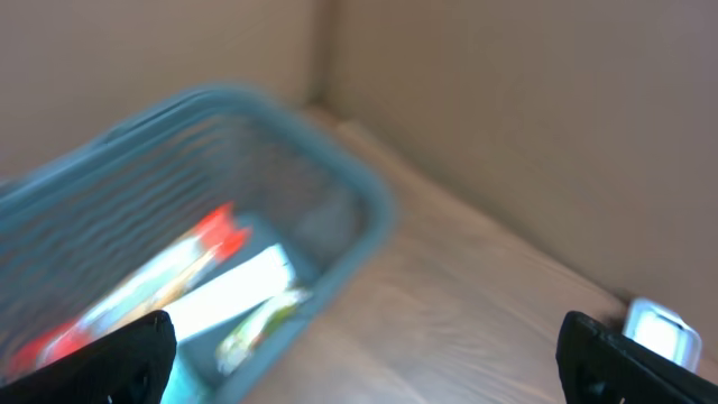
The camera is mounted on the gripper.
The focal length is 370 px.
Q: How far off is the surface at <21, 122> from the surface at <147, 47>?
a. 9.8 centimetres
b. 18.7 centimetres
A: b.
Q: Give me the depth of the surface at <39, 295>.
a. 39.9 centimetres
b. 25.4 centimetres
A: a.
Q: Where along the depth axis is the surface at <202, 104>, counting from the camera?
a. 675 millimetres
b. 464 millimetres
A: b.
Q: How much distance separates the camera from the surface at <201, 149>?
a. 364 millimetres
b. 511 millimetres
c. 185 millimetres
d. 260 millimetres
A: b.
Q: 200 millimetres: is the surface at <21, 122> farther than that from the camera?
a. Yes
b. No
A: a.
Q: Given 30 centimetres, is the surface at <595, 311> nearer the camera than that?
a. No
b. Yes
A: a.
